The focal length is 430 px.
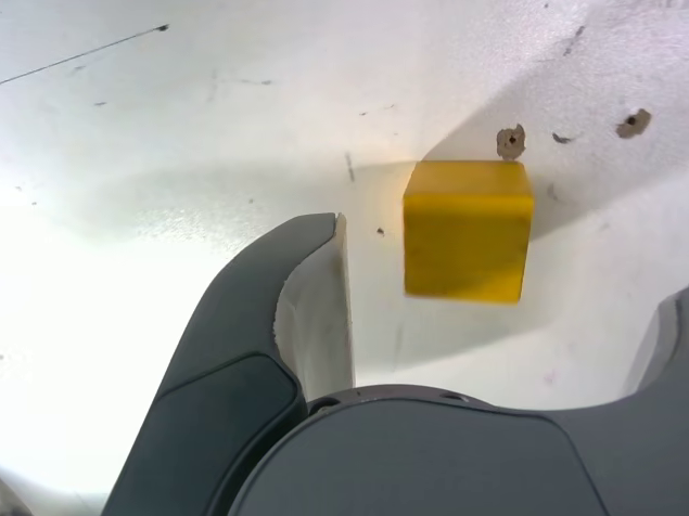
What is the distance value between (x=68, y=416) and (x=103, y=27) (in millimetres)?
325

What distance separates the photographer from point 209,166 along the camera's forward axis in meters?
0.199

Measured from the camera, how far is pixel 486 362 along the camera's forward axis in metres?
0.215

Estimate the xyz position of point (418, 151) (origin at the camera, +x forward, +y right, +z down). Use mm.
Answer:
(171, 30, -43)

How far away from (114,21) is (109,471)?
386 millimetres

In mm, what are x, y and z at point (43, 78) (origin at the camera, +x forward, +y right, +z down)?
(199, -144, -86)

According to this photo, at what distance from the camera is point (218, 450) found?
60 millimetres

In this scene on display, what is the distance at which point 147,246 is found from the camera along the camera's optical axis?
0.236m

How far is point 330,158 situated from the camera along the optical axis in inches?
7.17

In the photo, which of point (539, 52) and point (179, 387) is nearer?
point (179, 387)

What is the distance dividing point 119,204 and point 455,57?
182 mm

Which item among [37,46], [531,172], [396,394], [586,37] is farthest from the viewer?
[37,46]

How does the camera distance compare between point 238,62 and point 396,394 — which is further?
point 238,62

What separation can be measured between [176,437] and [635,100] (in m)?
0.169

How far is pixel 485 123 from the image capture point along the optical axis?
0.523 ft

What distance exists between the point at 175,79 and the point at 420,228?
127mm

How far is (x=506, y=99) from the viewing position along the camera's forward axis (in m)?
0.154

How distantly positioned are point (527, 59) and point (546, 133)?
27mm

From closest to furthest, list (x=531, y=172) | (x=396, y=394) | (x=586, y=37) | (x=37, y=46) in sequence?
(x=396, y=394)
(x=586, y=37)
(x=531, y=172)
(x=37, y=46)

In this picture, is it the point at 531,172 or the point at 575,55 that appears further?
the point at 531,172

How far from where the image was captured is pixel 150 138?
0.200 m

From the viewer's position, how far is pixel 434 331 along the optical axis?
213mm

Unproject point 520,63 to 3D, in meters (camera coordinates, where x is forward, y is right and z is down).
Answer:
(0.147, 0.061, -0.068)
